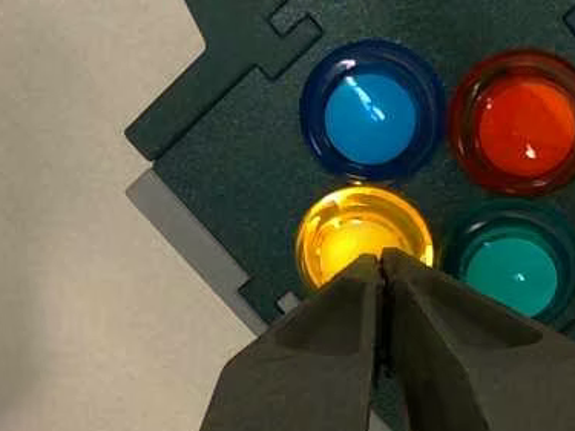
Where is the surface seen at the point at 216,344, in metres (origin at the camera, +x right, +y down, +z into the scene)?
(-0.027, 0.051, 0.272)

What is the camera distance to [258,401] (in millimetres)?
78

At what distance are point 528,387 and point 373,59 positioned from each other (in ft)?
0.27

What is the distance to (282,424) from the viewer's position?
0.07 metres

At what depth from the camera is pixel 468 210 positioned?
0.482ft

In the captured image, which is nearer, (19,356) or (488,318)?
(488,318)

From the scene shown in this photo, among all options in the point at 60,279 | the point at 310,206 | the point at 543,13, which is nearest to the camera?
the point at 543,13

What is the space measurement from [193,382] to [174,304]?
0.04m

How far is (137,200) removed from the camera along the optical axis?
0.17 metres

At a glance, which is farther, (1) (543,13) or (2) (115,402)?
(2) (115,402)

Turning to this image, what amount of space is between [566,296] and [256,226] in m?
0.07

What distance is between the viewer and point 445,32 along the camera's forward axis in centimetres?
13.7

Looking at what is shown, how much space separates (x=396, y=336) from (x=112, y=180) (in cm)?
16.5

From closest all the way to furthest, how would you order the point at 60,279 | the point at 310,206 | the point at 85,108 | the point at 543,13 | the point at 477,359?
1. the point at 477,359
2. the point at 543,13
3. the point at 310,206
4. the point at 85,108
5. the point at 60,279

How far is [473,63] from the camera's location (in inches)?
5.42

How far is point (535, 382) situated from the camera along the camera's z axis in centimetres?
7.8

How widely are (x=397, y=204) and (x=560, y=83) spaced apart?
0.146 feet

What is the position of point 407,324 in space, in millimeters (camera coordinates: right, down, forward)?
(21, 19, 113)

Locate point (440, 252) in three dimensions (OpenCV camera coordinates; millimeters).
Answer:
(36, 9, 152)

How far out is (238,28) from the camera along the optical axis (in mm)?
147

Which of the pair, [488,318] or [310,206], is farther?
[310,206]

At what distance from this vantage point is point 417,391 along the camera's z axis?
11.5 centimetres

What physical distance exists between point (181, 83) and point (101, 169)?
0.384 ft
